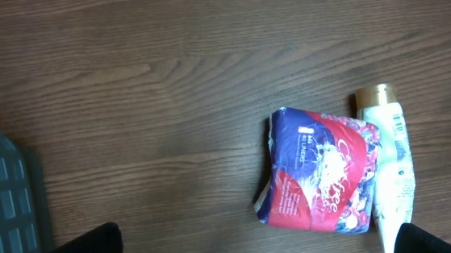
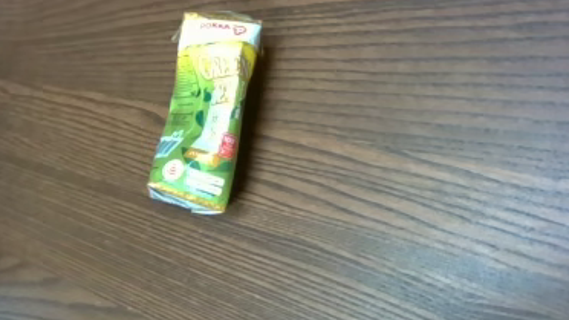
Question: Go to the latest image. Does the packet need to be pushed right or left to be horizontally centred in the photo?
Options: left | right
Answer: right

